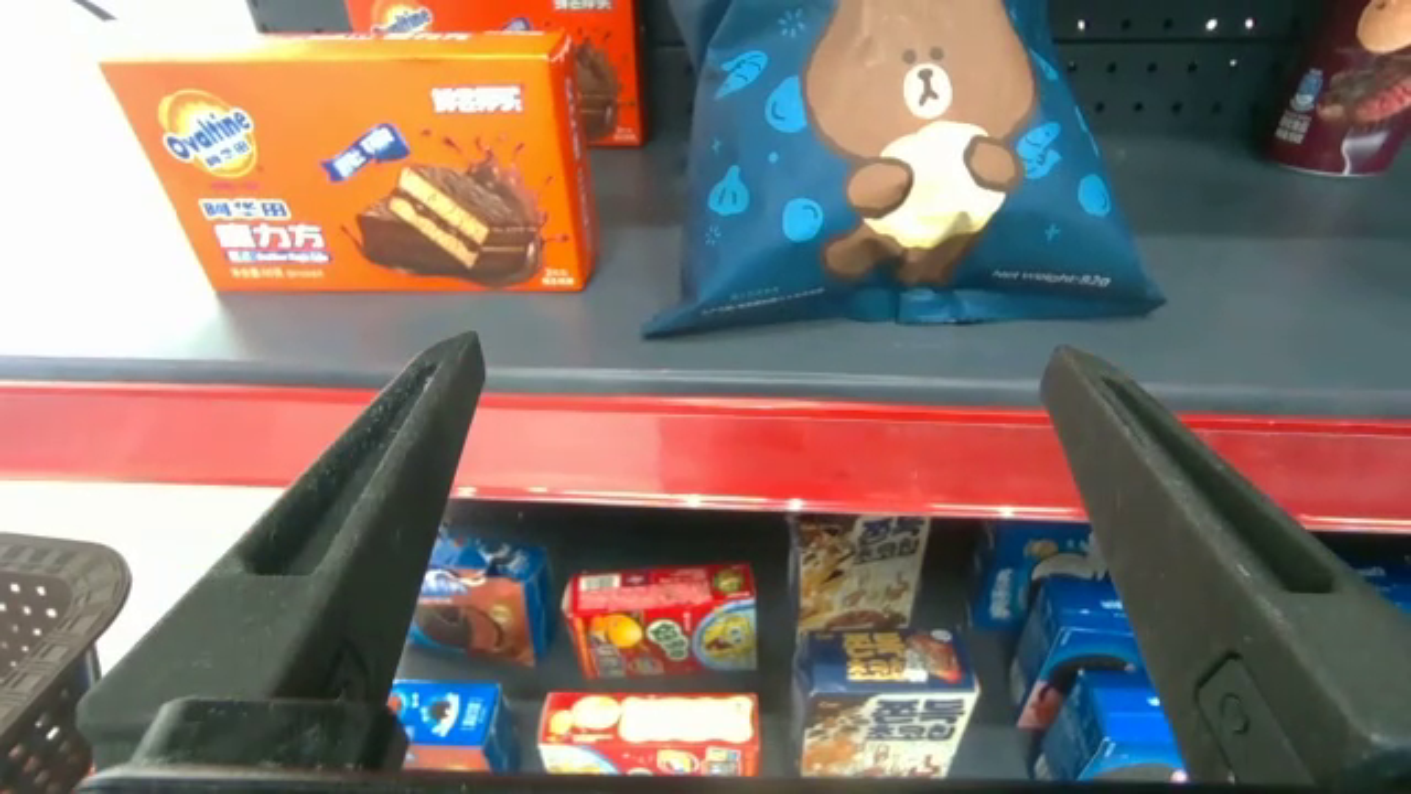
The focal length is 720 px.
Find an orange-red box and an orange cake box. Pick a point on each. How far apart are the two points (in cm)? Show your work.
Orange-red box: pixel (609, 735), depth: about 50.3 cm
Orange cake box: pixel (369, 164), depth: about 28.9 cm
Offset across the image: about 33.6 cm
Depth offset = 50.3 - 28.9 = 21.4 cm
Straight-line distance = sqrt(offset across the image^2 + depth offset^2) = sqrt(33.6^2 + 21.4^2) = 39.8 cm
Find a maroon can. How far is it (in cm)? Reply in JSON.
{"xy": [1345, 122], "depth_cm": 40.1}
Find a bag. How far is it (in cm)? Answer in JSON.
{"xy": [898, 197], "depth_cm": 25.5}
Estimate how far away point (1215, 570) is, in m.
0.08
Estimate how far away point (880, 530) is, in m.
0.58
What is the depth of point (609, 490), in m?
0.28
